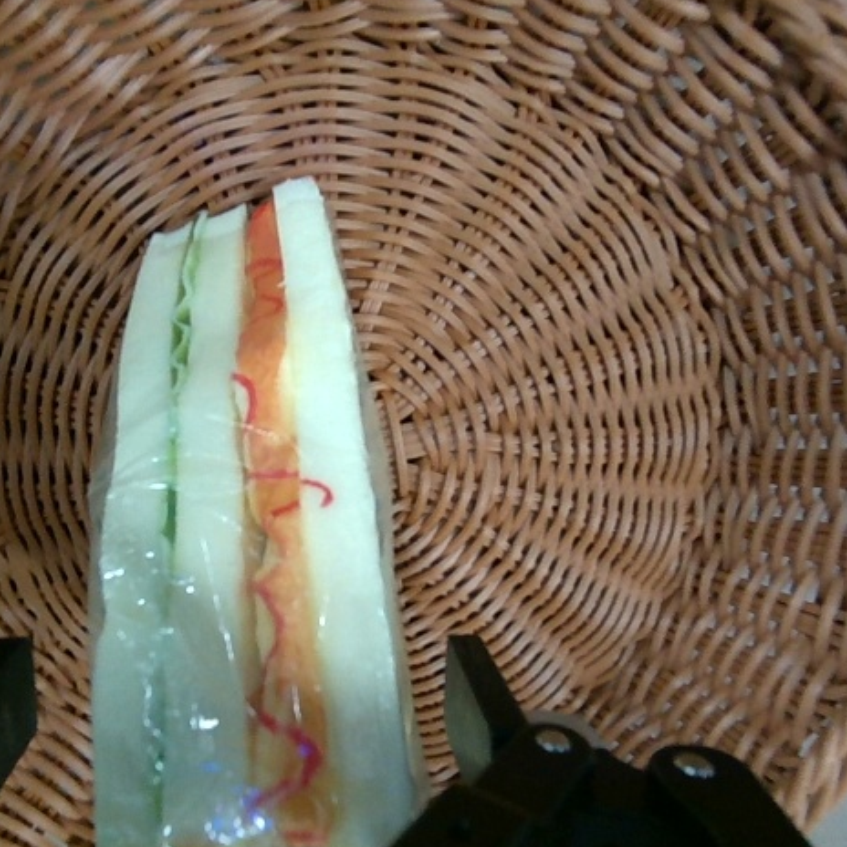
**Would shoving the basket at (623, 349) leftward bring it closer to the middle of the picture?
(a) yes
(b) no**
(a) yes

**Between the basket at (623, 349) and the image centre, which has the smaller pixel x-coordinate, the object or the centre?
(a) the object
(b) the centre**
(b) the centre

